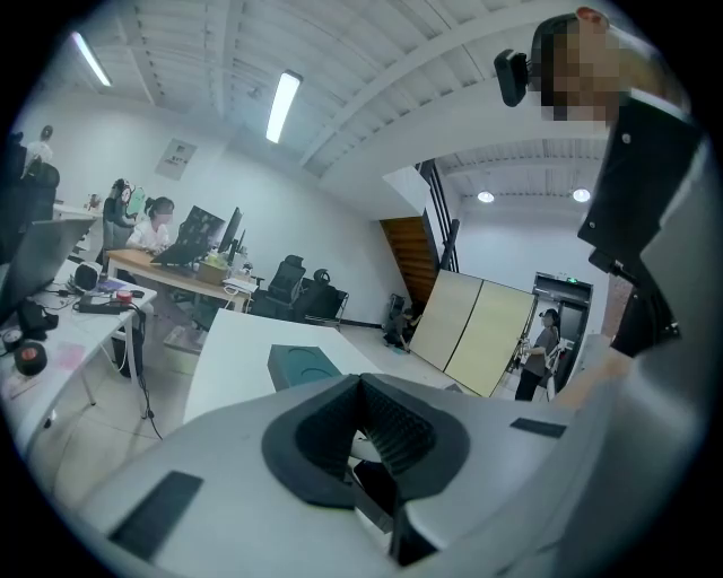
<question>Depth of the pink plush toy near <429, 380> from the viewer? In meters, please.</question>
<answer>Not visible.</answer>
